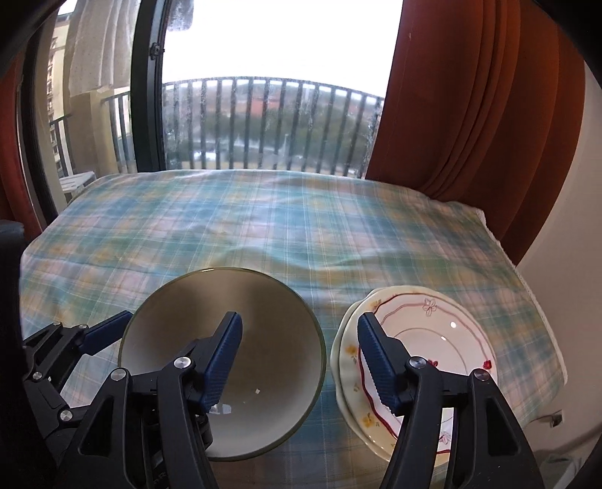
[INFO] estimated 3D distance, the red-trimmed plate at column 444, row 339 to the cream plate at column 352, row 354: 0.13 m.
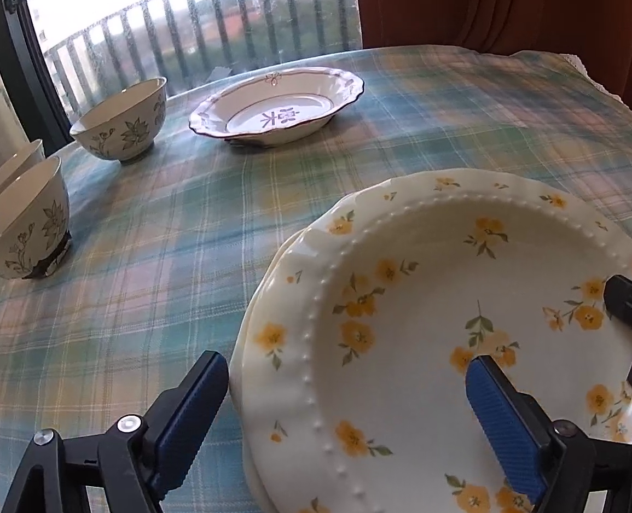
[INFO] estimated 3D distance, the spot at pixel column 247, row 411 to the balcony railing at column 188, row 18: 2.11 m.
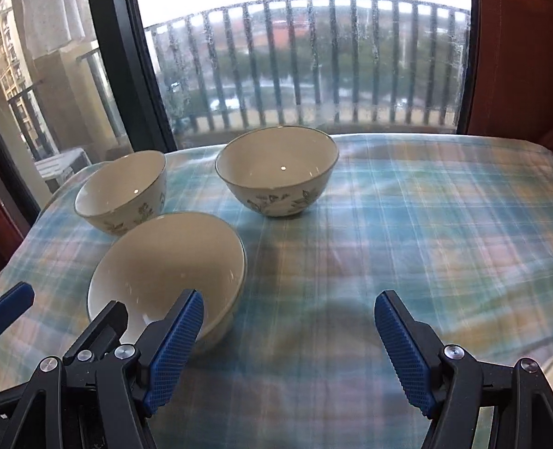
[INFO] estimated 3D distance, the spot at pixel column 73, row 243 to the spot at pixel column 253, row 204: 0.27 m.
